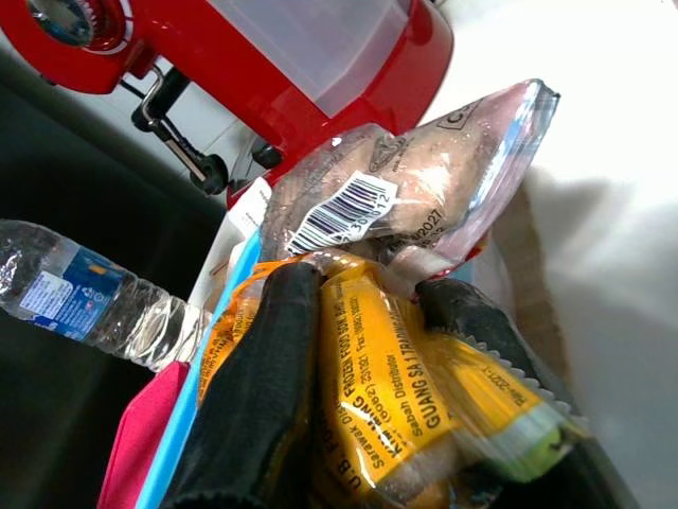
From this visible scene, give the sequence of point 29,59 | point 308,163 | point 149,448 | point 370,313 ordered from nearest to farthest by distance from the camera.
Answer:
point 370,313 → point 308,163 → point 149,448 → point 29,59

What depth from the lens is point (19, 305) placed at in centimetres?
27.7

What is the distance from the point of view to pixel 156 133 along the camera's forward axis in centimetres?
41.8

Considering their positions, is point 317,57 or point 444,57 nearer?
point 317,57

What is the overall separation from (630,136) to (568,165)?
28 millimetres

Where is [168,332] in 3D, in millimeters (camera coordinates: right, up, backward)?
(-135, -66, -339)

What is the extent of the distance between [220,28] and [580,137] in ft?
0.771

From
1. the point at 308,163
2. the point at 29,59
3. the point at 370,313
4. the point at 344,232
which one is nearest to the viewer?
the point at 370,313

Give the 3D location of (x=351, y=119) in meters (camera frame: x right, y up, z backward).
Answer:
(0.010, 0.101, -0.330)

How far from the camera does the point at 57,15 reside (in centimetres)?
29.0

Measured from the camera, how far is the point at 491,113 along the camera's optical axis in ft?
0.338

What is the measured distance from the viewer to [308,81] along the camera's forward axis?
31.2 centimetres

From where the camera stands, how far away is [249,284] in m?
0.108

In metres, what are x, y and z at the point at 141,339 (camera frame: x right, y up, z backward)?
(-0.152, -0.069, -0.328)

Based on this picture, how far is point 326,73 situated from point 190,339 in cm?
23.2

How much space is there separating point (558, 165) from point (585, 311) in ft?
0.277

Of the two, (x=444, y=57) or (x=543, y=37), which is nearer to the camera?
(x=543, y=37)

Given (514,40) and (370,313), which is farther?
(514,40)

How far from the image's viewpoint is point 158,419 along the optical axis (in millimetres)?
247

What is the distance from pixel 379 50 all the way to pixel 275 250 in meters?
0.246

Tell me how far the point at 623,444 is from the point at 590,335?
39 mm

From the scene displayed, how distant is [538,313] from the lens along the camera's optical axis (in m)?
0.179

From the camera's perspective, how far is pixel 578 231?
186mm
